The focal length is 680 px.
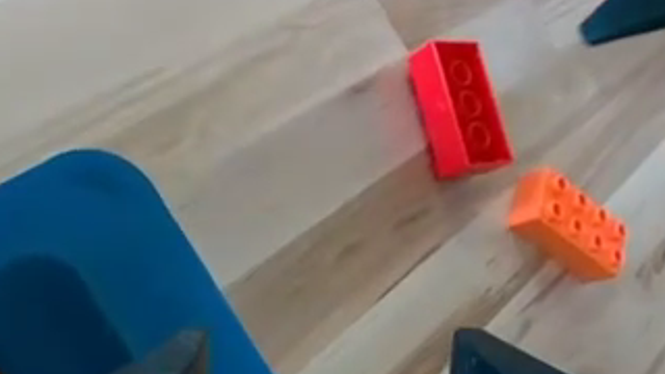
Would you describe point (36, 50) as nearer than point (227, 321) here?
No

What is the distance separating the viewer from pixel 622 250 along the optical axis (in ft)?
1.195

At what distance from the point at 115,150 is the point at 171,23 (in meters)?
0.062

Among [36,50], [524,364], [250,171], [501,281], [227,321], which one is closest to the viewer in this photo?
[524,364]

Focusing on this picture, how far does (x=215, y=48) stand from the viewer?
0.284 m

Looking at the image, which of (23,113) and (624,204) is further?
(624,204)

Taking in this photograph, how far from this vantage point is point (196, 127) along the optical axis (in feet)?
0.880

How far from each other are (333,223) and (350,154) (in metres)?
0.035

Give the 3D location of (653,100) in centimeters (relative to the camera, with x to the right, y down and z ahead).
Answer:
(21.2, -5.6, 46.9)

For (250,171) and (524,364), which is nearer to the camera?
(524,364)

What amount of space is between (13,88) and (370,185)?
155mm

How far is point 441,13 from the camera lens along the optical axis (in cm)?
37.3

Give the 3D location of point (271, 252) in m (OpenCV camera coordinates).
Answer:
(-0.025, 0.027, 0.270)

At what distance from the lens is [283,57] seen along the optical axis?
0.304m

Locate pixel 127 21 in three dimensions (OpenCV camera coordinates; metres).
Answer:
(-0.081, -0.065, 0.265)

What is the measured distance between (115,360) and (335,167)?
0.422 ft

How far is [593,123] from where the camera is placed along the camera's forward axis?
421mm

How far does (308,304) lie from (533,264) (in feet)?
0.459

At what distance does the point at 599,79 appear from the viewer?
43.9 centimetres

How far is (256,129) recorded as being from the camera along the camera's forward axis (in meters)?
0.284

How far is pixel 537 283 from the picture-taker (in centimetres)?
35.3

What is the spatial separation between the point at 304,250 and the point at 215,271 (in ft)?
0.137

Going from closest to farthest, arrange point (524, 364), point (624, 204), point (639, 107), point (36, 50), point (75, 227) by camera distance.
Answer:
point (524, 364) < point (75, 227) < point (36, 50) < point (624, 204) < point (639, 107)
